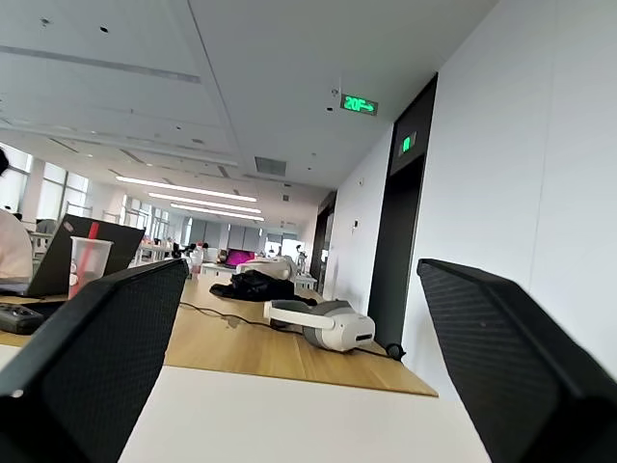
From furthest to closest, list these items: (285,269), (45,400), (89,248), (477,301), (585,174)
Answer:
(285,269), (585,174), (89,248), (477,301), (45,400)

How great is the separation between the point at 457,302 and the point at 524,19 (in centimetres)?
198.7

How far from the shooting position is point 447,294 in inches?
3.24

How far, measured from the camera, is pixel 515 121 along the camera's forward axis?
1361mm

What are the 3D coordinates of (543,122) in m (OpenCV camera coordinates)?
(0.976, -0.523, 1.201)

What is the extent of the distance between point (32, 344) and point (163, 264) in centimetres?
3.8

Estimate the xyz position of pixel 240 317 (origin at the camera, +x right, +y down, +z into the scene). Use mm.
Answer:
(-186, 195, 831)

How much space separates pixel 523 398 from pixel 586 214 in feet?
4.226

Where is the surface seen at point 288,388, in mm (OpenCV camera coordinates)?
(-25, 204, 430)

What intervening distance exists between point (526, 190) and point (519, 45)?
2.495 feet

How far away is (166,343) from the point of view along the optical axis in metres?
0.089

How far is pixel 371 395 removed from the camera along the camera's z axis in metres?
0.442

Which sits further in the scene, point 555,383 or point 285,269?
point 285,269

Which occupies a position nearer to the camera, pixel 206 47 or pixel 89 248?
pixel 89 248

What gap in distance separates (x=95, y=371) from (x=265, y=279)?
130.7cm

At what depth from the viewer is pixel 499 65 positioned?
1522 millimetres

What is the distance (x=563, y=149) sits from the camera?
109.4 cm

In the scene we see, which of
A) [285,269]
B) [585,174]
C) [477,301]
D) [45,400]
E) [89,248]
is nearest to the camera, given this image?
[45,400]

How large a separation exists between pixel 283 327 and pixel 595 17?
1534 mm

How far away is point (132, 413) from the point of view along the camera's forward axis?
2.83 inches

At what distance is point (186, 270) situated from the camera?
102 millimetres

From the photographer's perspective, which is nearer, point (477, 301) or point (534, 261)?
point (477, 301)

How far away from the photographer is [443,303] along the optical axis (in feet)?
0.279
